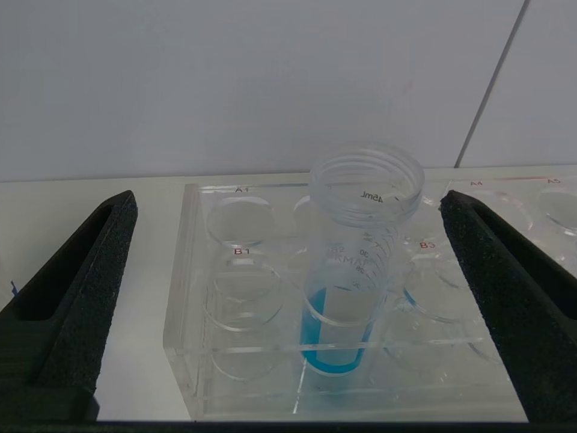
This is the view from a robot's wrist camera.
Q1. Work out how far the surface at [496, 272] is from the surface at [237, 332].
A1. It comes to 5.5 in.

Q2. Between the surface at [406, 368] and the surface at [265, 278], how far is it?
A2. My estimate is 3.4 in.

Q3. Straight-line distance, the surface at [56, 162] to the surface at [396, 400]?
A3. 11.2 in or so.

